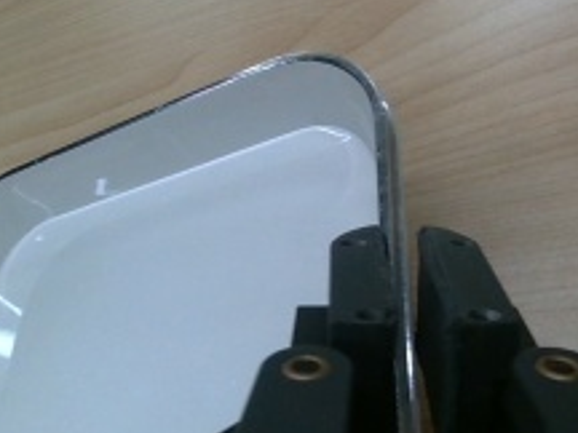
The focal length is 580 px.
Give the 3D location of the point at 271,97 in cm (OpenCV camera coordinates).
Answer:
(-0.4, -3.3, 16.6)

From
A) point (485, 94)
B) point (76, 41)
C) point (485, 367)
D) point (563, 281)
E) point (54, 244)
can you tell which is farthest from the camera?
point (76, 41)

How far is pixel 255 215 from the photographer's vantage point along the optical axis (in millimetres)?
168

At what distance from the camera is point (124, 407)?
0.521 feet

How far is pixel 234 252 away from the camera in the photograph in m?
0.166

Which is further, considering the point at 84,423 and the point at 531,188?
the point at 84,423

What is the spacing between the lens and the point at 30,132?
25.3 cm

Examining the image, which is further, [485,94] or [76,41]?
[76,41]

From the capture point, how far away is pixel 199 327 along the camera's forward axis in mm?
160

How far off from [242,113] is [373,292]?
102mm

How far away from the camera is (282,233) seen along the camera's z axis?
161mm

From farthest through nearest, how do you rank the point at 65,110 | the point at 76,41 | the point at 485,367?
the point at 76,41 → the point at 65,110 → the point at 485,367

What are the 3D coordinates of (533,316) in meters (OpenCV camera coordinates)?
(0.057, 0.023, 0.129)

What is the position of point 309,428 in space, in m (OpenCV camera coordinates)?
(0.002, 0.022, 0.059)

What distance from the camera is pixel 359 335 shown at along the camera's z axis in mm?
74

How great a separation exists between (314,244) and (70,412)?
0.085 m

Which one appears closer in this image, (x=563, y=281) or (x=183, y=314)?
(x=563, y=281)

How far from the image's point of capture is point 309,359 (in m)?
0.071

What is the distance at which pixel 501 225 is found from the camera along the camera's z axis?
0.143 meters

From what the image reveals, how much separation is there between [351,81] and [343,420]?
0.319 ft

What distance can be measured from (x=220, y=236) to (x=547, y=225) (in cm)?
9.0

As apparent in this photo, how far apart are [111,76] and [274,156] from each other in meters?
0.107

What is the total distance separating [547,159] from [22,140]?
206 mm
